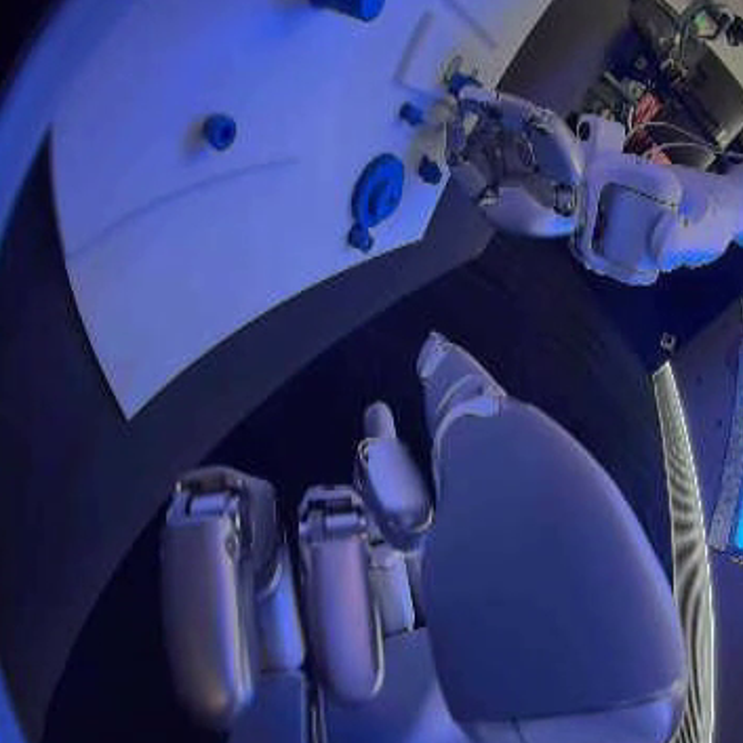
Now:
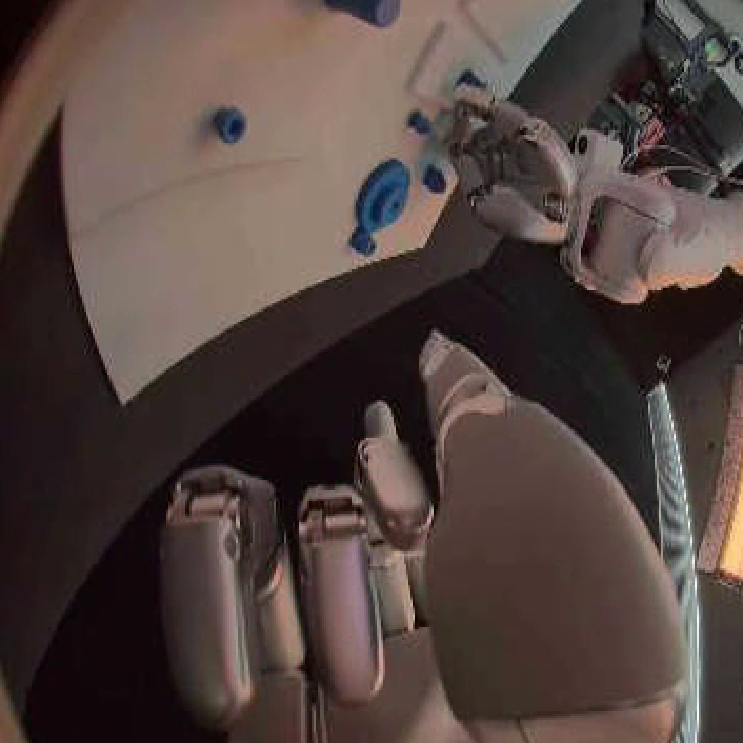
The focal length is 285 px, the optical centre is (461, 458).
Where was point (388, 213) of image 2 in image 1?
[384, 208]
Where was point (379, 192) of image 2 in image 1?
[374, 187]
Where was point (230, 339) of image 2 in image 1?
[232, 346]
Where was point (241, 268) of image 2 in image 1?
[239, 274]
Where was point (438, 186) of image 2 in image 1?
[433, 176]
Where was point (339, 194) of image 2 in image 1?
[334, 192]
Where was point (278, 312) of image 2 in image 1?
[279, 315]
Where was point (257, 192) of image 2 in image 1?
[252, 196]
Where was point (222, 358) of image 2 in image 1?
[224, 366]
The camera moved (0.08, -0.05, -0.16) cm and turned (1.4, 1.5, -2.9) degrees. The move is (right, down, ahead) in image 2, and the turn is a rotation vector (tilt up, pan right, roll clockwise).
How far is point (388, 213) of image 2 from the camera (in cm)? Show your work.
Same point in image 1: (384, 208)
Lens distortion: too large to triangulate
Depth ~ 22.8 cm
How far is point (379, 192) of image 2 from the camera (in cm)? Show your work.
Same point in image 1: (374, 187)
Lens distortion: too large to triangulate
Depth ~ 20.8 cm
